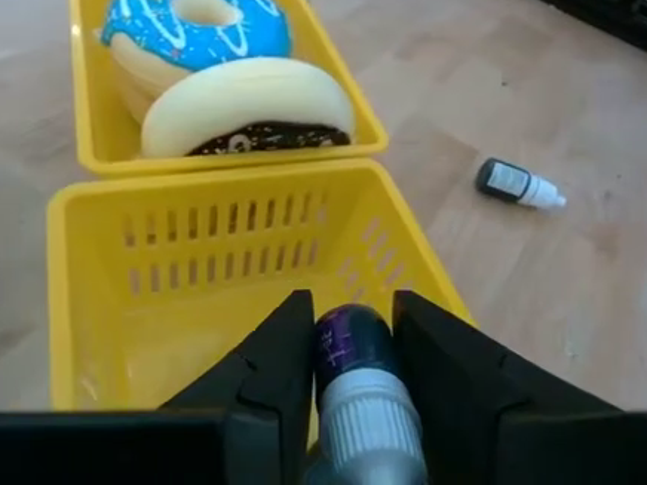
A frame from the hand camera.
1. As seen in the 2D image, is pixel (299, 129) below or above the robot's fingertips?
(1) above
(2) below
(1)
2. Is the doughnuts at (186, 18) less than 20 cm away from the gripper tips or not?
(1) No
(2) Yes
(2)
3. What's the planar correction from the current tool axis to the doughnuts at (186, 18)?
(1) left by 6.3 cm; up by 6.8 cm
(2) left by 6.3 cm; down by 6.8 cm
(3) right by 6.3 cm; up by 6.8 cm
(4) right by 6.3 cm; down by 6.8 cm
(1)
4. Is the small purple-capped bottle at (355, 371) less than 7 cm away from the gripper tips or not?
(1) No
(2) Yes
(2)
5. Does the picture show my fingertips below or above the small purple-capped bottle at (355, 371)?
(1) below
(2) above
(2)
